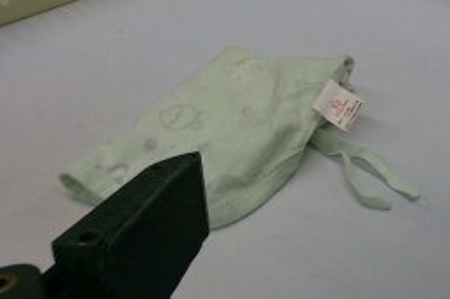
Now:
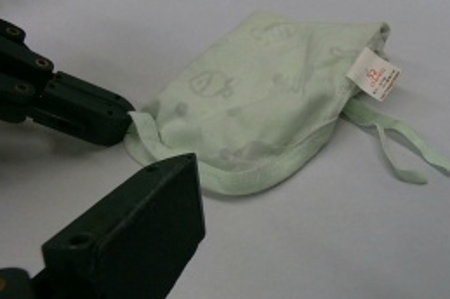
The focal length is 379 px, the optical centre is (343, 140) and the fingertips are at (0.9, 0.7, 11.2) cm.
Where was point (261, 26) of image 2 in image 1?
[233, 61]
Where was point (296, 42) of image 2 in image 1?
[265, 75]
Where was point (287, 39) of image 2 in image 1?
[257, 72]
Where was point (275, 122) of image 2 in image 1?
[243, 154]
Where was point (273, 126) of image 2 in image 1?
[242, 158]
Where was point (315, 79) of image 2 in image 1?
[282, 110]
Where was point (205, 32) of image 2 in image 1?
[180, 67]
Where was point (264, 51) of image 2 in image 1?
[235, 84]
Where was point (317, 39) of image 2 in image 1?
[285, 72]
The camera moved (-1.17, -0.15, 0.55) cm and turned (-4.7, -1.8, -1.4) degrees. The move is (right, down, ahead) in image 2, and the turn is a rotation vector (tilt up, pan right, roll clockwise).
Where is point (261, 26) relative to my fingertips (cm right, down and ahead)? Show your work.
Match in image 1: (233, 61)
Lens distortion: small
Corrected for the turn = (233, 61) rotated by (4.7, 1.8, 1.4) degrees = (246, 26)
Disparity in x = 246 - 261 = -15 px
Pixels from centre = 246 - 343 = -97 px
Depth = (focal length * move right - pixels from centre * move ahead) / disparity = (379 * (-1.17) - (-97) * 0.55) / (-15) = (-443.43 - (-53.35)) / (-15) = -390.08 / (-15) = 26.0 cm
Right of the camera = (x - centre x) * depth / focal length = (261 - 343) * 26.0 / 379 = -5.6 cm
Down from the camera = (y - centre y) * depth / focal length = (26 - 140) * 26.0 / 379 = -7.8 cm
Offset = (right, down, depth) - fingertips = (-5.6, -7.8, 26.0) - (0.9, 0.7, 11.2) = (-6.5, -8.5, 14.8) cm
If I closed now, would that point be between the fingertips? no
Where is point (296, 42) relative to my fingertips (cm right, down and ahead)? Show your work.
Match in image 1: (265, 75)
Lens distortion: small
Corrected for the turn = (265, 75) rotated by (4.7, 1.8, 1.4) degrees = (278, 41)
Disparity in x = 278 - 296 = -18 px
Pixels from centre = 278 - 343 = -65 px
Depth = (focal length * move right - pixels from centre * move ahead) / disparity = (379 * (-1.17) - (-65) * 0.55) / (-18) = (-443.43 - (-35.75)) / (-18) = -407.68 / (-18) = 22.6 cm
Right of the camera = (x - centre x) * depth / focal length = (296 - 343) * 22.6 / 379 = -2.8 cm
Down from the camera = (y - centre y) * depth / focal length = (42 - 140) * 22.6 / 379 = -5.8 cm
Offset = (right, down, depth) - fingertips = (-2.8, -5.8, 22.6) - (0.9, 0.7, 11.2) = (-3.7, -6.5, 11.4) cm
If I closed now, would that point be between the fingertips? no
